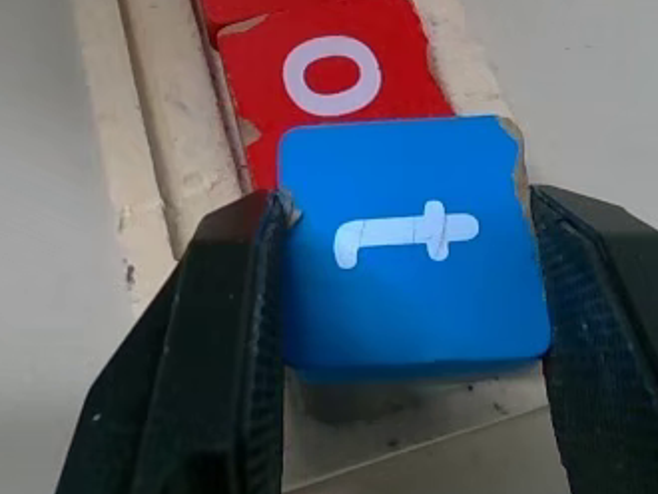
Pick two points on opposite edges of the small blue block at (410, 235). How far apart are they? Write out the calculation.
Actual span ≈ 3.0 cm
Endpoints: (404, 122), (419, 377)
Span in the image = sqrt((419 - 404)^2 + (377 - 122)^2) = 255 px
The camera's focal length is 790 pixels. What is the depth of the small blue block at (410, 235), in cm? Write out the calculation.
Distance = focal length * actual span / span in the image = 790 * 3.0 / 255 = 9.3 cm
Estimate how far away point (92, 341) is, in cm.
10.3
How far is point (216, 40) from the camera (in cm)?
11.7
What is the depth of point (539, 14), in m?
0.128
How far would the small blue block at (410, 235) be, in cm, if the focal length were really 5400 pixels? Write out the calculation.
Distance = focal length * actual span / span in the image = 5400 * 3.0 / 255 = 63.5 cm
